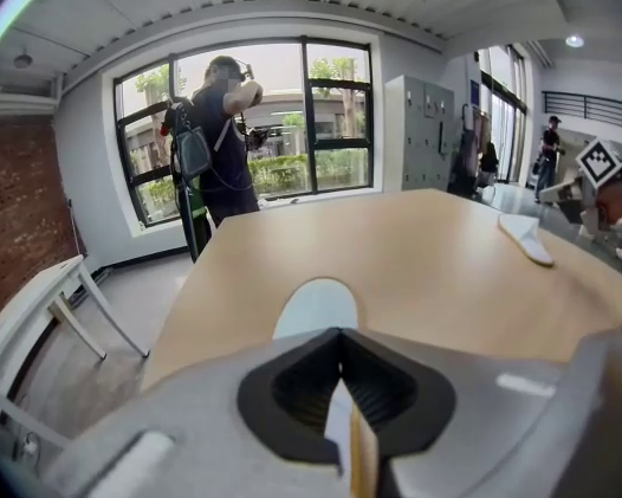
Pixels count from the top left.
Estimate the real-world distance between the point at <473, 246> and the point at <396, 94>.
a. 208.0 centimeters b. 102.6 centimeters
a
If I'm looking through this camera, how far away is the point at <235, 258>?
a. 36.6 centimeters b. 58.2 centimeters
a
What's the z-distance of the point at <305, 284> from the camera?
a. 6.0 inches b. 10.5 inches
b
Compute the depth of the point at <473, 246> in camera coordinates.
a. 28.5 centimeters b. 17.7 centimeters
a
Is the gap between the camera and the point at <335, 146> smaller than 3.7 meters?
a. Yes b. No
a
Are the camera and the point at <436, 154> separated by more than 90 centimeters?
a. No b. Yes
b
